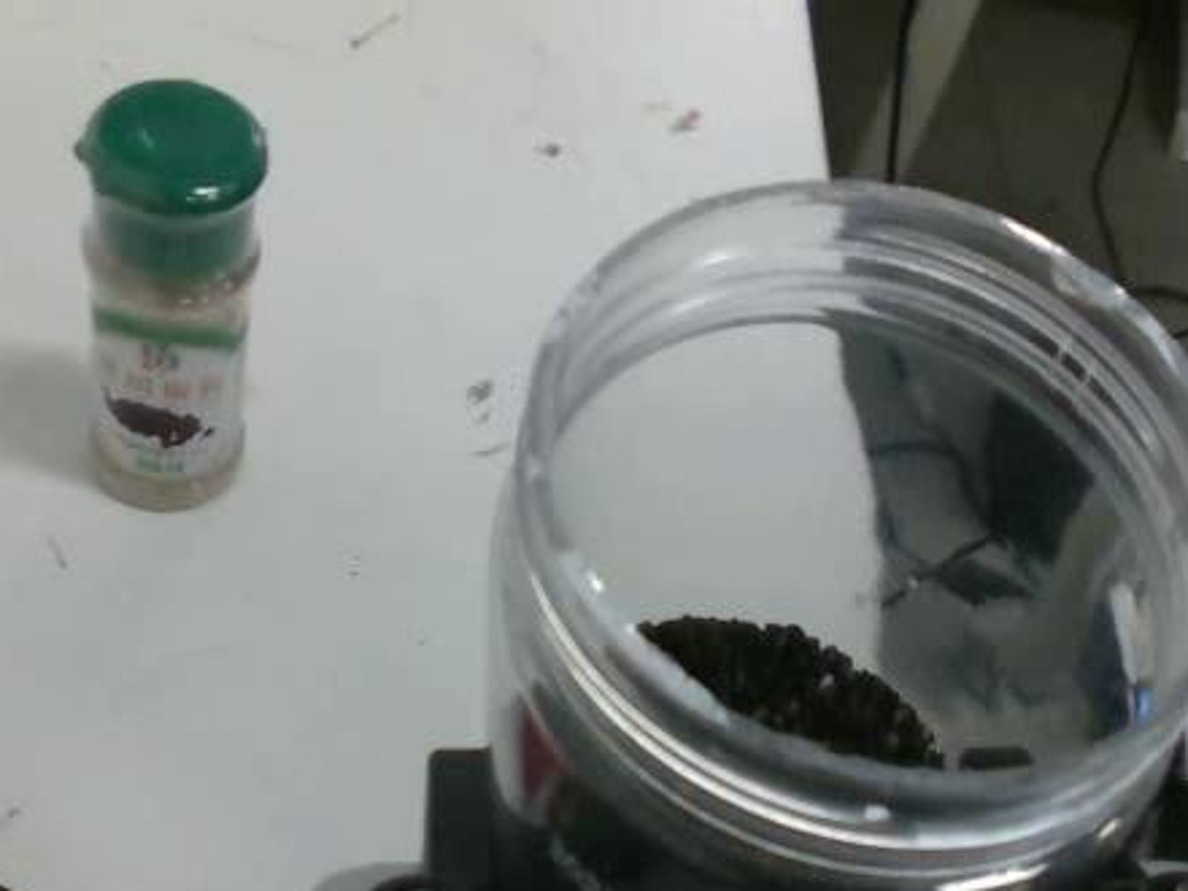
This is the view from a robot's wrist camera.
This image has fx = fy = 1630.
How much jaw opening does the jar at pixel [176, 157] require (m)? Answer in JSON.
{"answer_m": 0.033}
